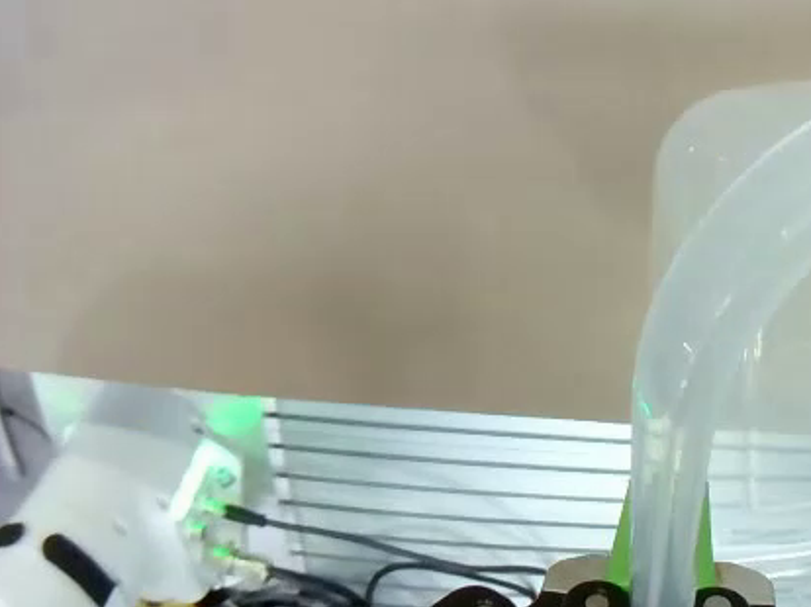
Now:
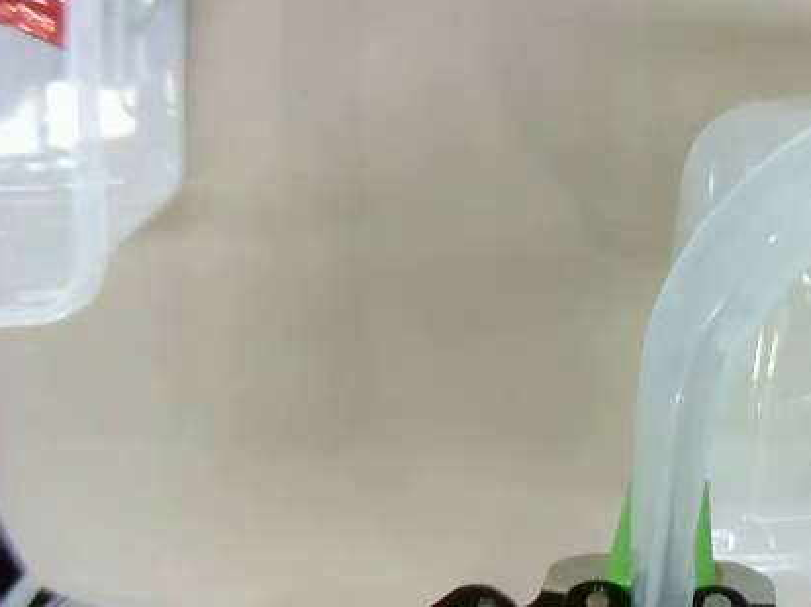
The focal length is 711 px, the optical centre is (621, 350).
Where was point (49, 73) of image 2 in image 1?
out of view
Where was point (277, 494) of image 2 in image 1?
[101, 160]
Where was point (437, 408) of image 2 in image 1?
[279, 26]
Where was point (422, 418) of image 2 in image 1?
[261, 39]
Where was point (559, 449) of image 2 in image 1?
[407, 76]
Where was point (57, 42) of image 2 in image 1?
out of view
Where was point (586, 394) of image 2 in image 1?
[443, 4]
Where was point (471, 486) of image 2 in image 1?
[304, 130]
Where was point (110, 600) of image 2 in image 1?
out of view
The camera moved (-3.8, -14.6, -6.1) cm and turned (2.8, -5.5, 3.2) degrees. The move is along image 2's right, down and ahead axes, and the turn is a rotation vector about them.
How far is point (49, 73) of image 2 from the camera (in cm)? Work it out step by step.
In image 1: out of view, so can't triangulate
Depth ≈ 25.2 cm
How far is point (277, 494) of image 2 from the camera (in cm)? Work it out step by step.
In image 1: (101, 160)
Lens distortion: too large to triangulate
Depth ≈ 36.0 cm
